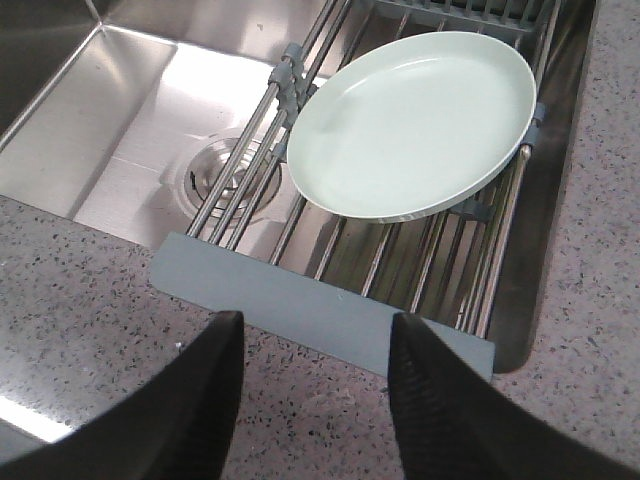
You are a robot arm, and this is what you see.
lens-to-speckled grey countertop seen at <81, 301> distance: 276 millimetres
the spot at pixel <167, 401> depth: 77 millimetres
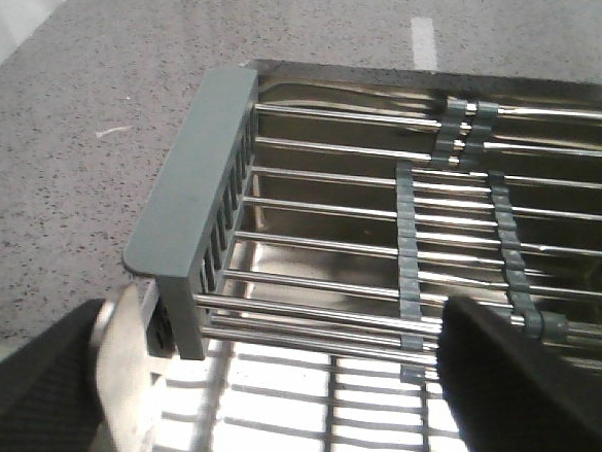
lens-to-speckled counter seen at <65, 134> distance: 307 millimetres
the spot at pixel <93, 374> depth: 102 millimetres
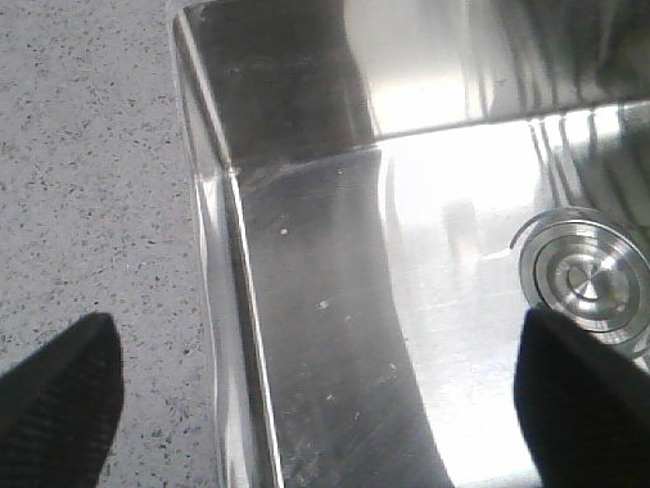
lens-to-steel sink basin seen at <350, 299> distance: 519 millimetres
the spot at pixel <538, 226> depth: 556 millimetres
